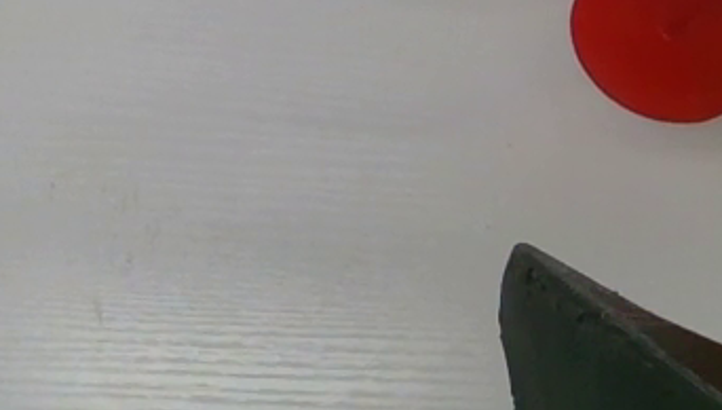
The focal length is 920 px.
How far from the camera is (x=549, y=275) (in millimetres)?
129

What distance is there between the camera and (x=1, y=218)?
324 millimetres

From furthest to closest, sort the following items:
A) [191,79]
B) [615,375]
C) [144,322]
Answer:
1. [191,79]
2. [144,322]
3. [615,375]

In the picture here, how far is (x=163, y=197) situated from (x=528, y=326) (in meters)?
0.22

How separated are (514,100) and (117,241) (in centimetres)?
15.9

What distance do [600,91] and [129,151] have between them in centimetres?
18.1

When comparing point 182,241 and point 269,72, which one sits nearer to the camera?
point 182,241

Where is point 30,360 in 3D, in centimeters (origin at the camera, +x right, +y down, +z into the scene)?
(-11.5, 5.4, 31.1)

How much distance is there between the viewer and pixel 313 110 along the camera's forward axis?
34.8 centimetres

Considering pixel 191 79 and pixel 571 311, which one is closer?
pixel 571 311

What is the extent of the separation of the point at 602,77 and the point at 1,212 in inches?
9.16

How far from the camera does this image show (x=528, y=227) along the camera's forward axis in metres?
0.34

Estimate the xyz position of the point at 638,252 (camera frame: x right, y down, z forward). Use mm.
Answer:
(98, 16, 343)

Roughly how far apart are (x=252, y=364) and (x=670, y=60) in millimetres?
196

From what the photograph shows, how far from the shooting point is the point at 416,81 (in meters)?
0.36

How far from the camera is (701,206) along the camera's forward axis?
351 mm

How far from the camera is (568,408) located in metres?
0.12

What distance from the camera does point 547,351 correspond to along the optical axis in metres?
0.13

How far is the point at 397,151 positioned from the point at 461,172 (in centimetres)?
2.5

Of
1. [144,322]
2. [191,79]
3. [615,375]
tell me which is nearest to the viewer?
[615,375]

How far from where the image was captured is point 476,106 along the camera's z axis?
13.96 inches

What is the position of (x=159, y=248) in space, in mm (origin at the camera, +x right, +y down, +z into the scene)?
(-74, 16, 327)

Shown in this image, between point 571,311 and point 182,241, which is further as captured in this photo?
point 182,241
